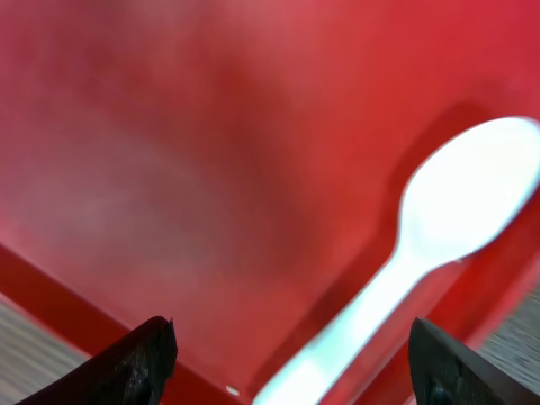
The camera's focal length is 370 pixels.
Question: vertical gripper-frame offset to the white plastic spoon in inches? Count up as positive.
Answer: 1.1

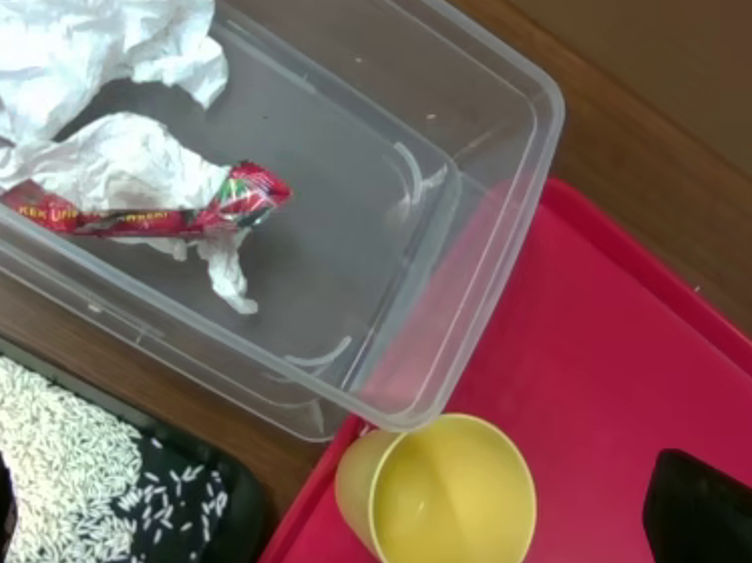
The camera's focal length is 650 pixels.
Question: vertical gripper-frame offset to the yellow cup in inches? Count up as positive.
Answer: -7.0

